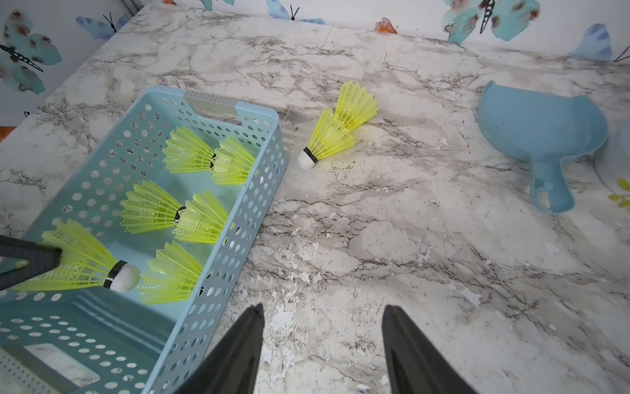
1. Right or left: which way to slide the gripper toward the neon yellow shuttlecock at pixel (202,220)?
Left.
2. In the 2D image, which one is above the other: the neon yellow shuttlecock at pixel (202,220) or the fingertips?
The neon yellow shuttlecock at pixel (202,220).
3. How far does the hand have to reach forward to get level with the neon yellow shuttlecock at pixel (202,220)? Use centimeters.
~14.8 cm.
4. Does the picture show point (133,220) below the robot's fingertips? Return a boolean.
False.
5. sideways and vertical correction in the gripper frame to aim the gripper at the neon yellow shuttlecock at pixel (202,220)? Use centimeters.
13.1 cm to the left / 4.8 cm down.
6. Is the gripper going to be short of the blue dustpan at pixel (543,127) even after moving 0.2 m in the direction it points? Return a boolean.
True
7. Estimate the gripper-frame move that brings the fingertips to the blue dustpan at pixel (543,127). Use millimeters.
309 mm to the right / 30 mm up / 249 mm forward.
